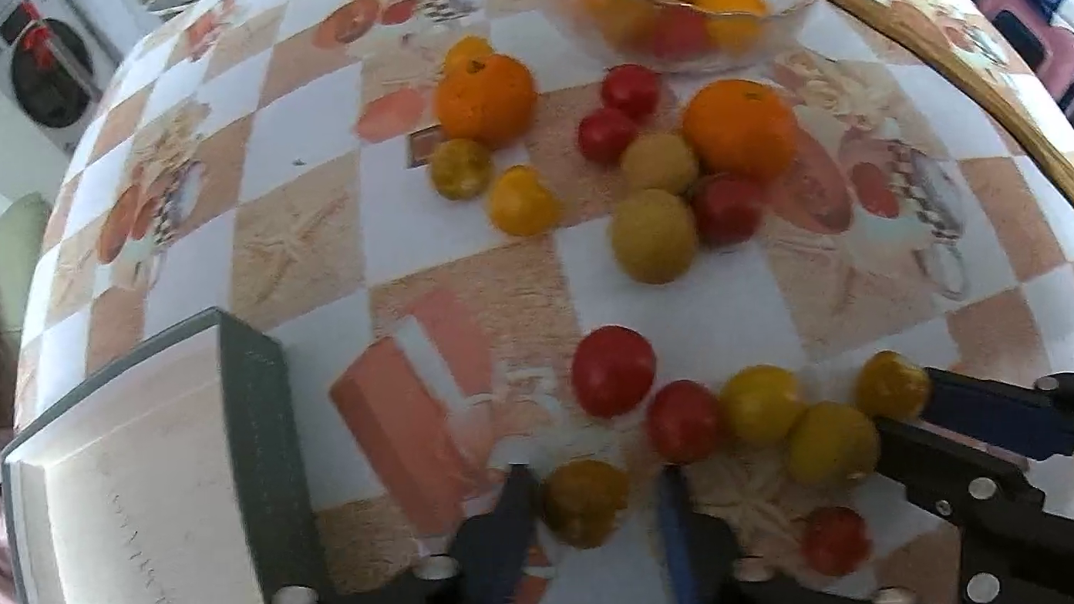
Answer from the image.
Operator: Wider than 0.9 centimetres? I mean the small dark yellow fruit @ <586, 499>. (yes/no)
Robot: yes
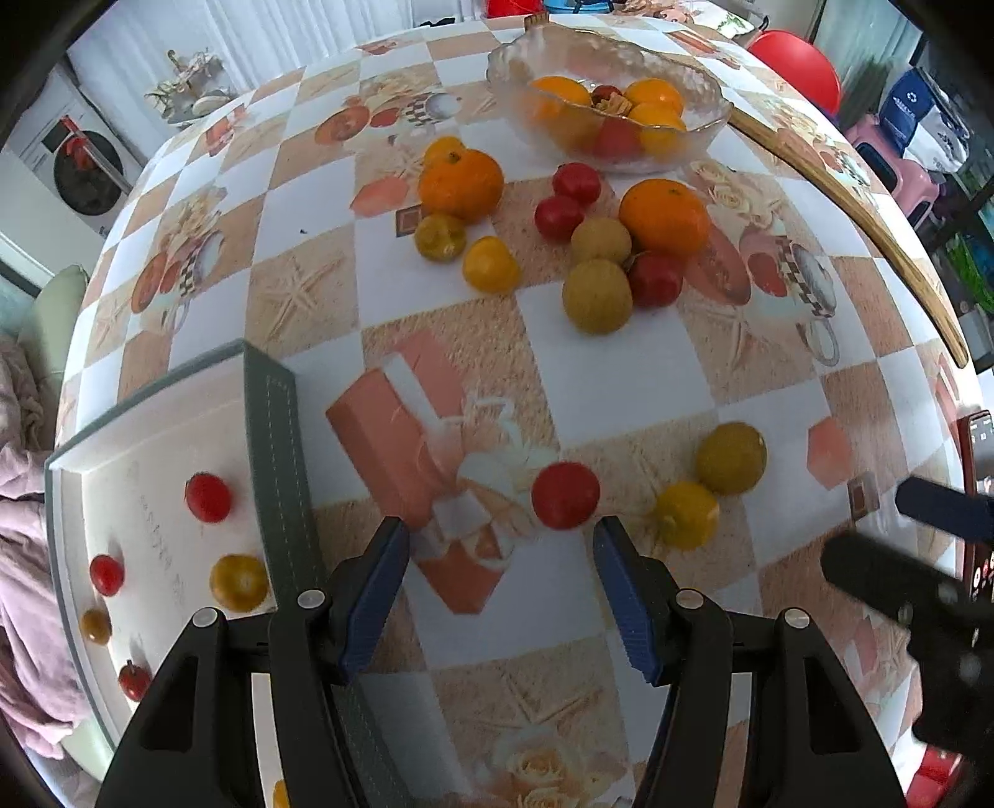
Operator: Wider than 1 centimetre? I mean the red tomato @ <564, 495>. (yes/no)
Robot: yes
